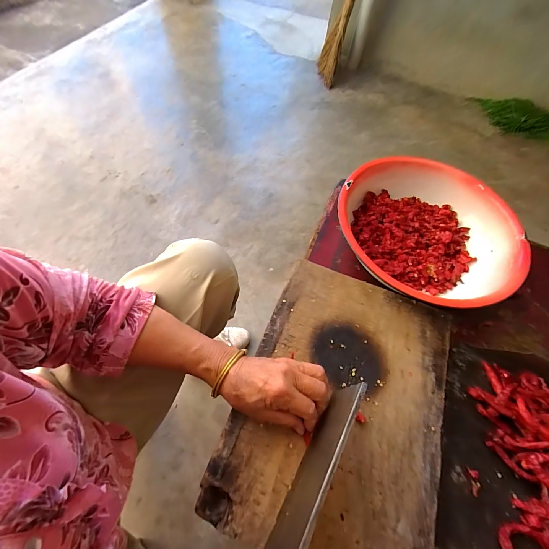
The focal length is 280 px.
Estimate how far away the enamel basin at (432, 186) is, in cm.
46.6
